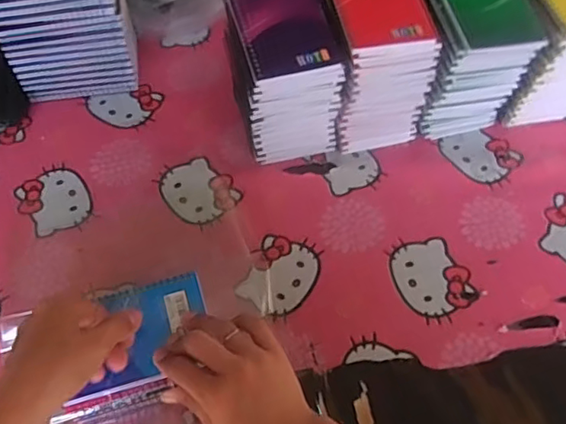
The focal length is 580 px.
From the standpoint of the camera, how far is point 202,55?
73.1cm

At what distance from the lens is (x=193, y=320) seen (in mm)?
493

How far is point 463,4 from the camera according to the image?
0.570 meters

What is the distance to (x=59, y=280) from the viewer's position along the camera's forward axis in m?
0.581

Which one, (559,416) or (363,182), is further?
(363,182)

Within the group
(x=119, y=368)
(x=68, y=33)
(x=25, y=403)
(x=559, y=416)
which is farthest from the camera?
(x=68, y=33)

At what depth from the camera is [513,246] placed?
61.4cm

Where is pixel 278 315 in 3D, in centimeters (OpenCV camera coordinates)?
(-0.5, 10.0, 56.9)

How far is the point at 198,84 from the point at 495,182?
367 mm

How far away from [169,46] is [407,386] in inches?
19.68

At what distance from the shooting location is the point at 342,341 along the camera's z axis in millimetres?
562

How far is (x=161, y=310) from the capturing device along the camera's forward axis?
1.660 feet

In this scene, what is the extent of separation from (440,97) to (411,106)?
3.1 cm

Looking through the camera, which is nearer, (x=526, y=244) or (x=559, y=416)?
(x=559, y=416)

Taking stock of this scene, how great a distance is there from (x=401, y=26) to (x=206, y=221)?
278 millimetres

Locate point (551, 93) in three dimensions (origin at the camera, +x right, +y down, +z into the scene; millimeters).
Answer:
(309, -138, 673)

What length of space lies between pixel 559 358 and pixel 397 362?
152 mm

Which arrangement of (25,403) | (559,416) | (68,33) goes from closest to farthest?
(25,403), (559,416), (68,33)

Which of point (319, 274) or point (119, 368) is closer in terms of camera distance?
point (119, 368)

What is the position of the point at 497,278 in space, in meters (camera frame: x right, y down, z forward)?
(0.216, 0.066, 0.598)

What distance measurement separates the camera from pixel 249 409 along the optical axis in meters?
0.436

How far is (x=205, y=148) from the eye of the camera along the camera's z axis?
65.7 centimetres

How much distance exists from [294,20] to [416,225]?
0.248 m
